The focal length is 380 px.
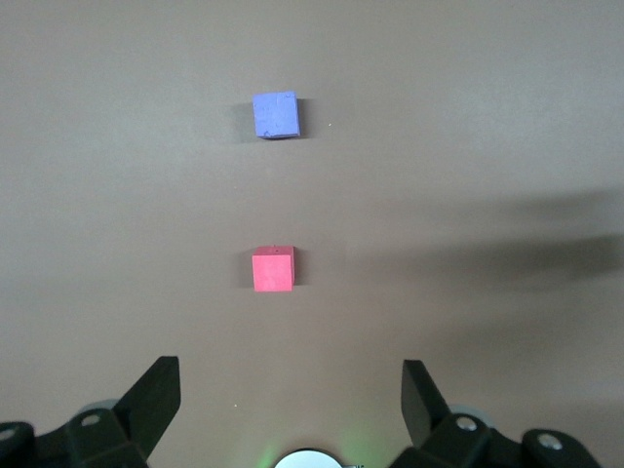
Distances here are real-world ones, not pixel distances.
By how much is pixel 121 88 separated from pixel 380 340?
0.600 metres

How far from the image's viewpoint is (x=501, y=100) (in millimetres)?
588

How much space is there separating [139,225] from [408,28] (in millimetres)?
532

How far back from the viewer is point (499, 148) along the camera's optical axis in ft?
1.979

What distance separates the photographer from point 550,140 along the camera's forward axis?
1.968 ft

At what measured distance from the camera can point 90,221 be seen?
634 millimetres

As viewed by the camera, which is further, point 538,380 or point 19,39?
point 538,380

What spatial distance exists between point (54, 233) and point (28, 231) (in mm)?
43

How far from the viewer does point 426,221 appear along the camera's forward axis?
0.629 meters

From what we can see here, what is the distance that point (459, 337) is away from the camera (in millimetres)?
671

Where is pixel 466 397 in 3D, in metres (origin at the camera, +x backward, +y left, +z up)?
(-0.695, -0.280, -0.295)

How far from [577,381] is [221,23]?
0.865 m

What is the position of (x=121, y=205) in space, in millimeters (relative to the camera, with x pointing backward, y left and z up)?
(-628, 324, 55)

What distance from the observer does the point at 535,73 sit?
57.9 centimetres

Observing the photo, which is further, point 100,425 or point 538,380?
point 538,380

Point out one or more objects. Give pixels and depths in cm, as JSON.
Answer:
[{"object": "pinkish-red cube", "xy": [272, 268], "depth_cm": 58.7}, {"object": "purple-blue cube", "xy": [276, 114], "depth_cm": 53.8}]

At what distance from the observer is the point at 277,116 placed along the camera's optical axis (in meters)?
0.539

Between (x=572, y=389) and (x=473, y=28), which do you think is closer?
(x=473, y=28)
